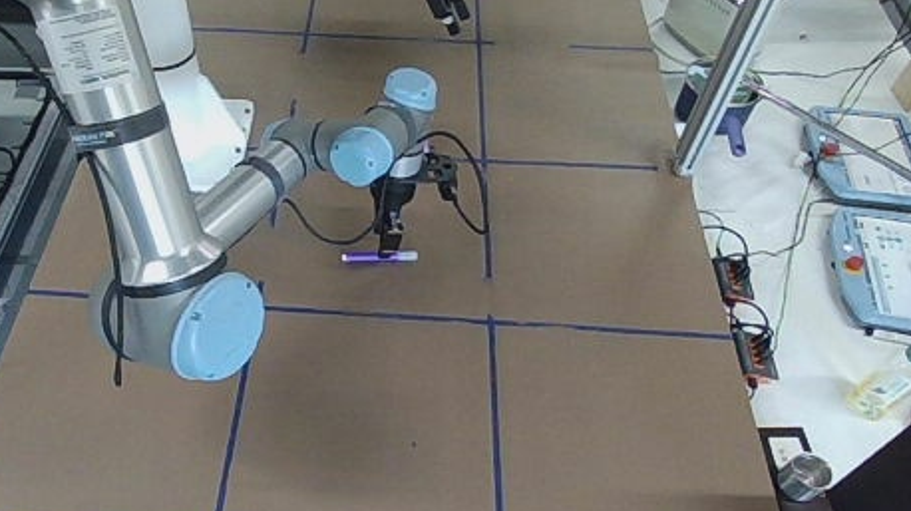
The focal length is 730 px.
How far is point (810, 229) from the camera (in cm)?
150.4
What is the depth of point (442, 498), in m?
1.06
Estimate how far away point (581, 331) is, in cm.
122.9
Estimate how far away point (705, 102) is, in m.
1.32
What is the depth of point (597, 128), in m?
1.52
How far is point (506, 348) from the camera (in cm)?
120.8
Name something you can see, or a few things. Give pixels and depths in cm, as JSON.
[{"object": "small metal cup", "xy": [806, 478], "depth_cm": 108.9}, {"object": "aluminium frame post", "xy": [768, 4], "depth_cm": 113.6}, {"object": "blue saucepan with lid", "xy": [750, 88], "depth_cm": 163.0}, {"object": "clear plastic bottle", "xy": [876, 396], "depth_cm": 121.2}, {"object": "orange power strip", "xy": [734, 277], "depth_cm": 137.9}]
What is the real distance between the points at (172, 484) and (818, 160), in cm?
148.7
